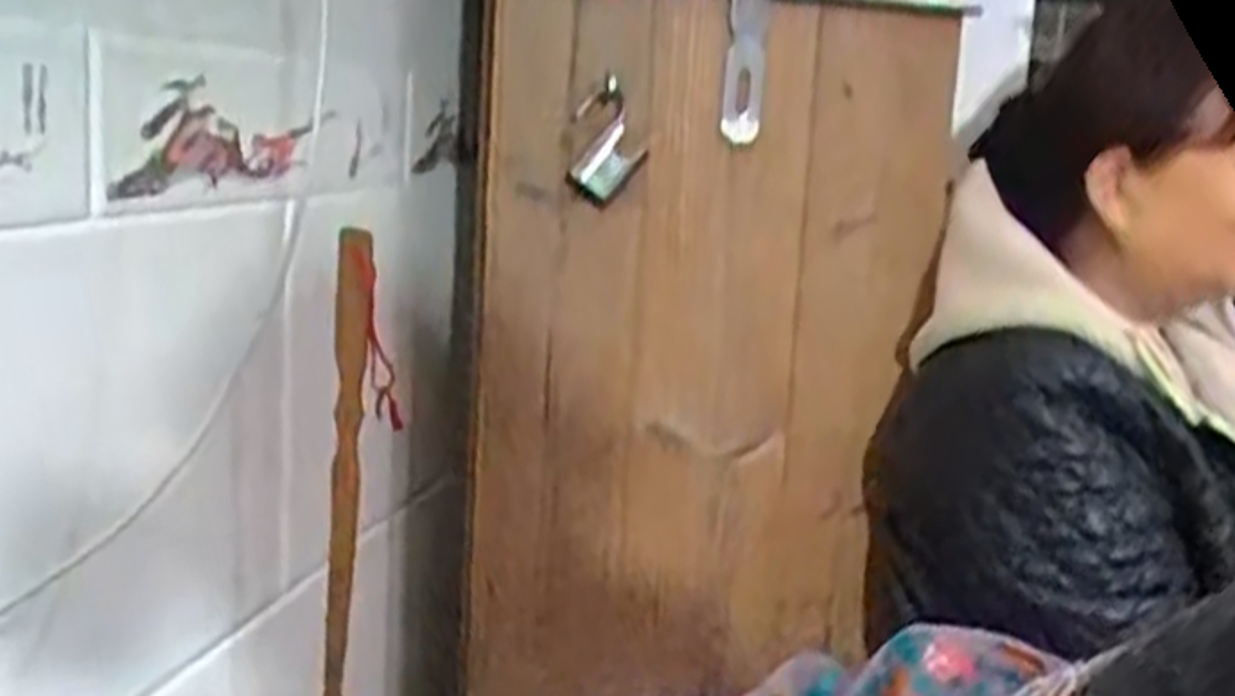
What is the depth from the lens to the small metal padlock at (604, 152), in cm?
105.6
